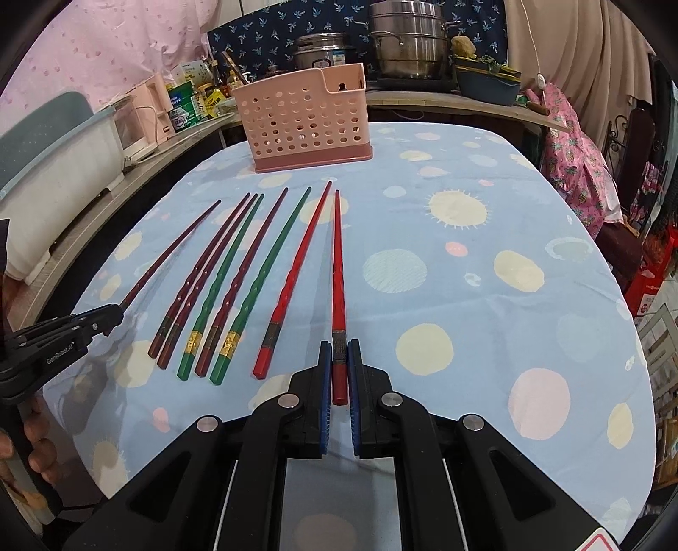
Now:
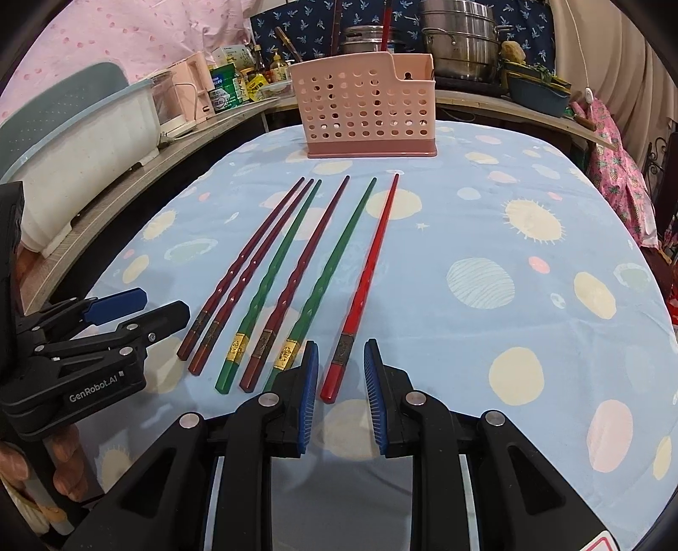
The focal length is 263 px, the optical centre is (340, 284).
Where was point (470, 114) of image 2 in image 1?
[419, 112]
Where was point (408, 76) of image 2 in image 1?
[342, 87]
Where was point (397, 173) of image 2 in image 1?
[330, 180]
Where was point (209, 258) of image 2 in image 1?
[171, 272]
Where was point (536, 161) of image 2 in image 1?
[473, 152]
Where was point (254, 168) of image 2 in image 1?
[208, 187]
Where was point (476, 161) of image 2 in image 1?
[409, 159]
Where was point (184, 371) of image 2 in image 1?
[154, 367]
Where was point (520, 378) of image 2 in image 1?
[428, 350]
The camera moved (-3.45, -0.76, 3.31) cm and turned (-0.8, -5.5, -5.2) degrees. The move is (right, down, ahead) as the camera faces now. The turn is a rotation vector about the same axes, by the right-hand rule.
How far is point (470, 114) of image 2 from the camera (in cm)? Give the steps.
In image 1: (419, 112)
Lens distortion: too large to triangulate
Depth ~ 57.7 cm
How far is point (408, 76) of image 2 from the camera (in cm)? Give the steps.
In image 1: (342, 87)
Lens distortion: too large to triangulate
Depth ~ 27.7 cm
